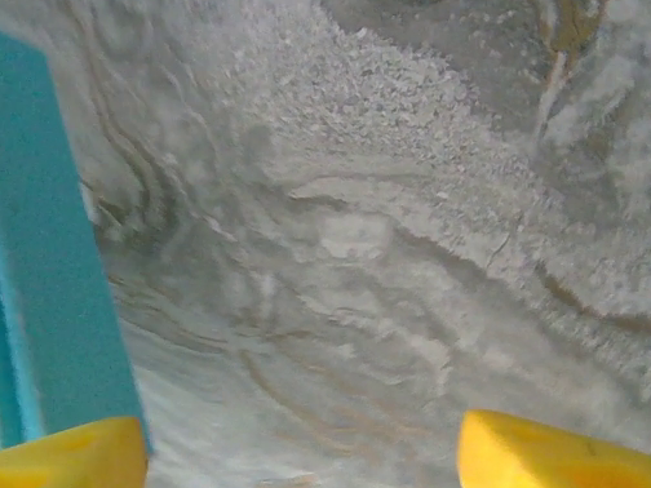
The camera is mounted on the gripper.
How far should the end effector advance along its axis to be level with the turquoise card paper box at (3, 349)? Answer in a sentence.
Along where the gripper points, the separation between its tips and the turquoise card paper box at (3, 349) is 2.9cm.

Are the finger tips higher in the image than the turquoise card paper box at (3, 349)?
No.

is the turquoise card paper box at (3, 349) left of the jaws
Yes

